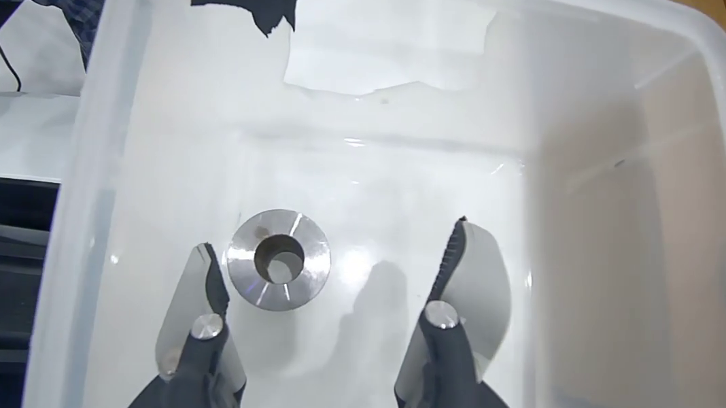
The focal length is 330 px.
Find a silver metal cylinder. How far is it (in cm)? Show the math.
Position in the image: (279, 257)
Edge pixels: (234, 285), (324, 234)
Span in the image = √((324 - 234)² + (285 - 234)²) = 103 px
Real span ≈ 3.7 cm
Depth = focal length · real span / span in the image = 330 · 3.7 / 103 = 11.9 cm
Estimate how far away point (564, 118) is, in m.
0.151
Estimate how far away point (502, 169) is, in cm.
18.6
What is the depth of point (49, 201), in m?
0.417
